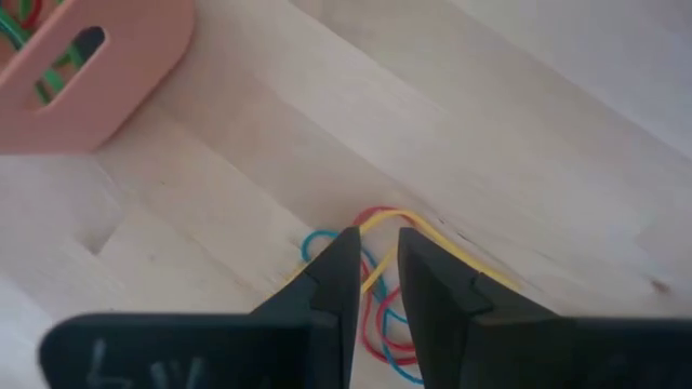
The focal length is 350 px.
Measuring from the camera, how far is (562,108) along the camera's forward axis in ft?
0.574

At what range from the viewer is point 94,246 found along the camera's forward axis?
20.6 cm

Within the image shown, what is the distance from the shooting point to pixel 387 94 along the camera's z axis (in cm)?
18.7

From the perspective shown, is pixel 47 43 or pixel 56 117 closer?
pixel 47 43

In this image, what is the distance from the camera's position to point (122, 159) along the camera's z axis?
0.206m

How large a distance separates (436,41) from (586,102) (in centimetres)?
8.1

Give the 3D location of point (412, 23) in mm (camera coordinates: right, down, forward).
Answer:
(36, -91, 186)

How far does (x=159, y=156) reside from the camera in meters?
0.203

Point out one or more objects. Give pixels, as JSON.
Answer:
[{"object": "yellow strand", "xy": [377, 273]}]

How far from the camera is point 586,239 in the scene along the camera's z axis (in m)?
0.171

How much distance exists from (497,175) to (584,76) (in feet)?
0.214

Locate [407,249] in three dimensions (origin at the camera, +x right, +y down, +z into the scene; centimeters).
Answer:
(1.8, 1.6, 9.9)

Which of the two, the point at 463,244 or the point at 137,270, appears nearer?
the point at 463,244

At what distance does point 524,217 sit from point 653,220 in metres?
0.059

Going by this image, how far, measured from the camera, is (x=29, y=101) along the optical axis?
14.6 centimetres

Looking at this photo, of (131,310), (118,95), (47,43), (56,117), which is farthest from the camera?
(131,310)

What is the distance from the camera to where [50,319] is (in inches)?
8.19

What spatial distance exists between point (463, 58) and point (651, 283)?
0.143m
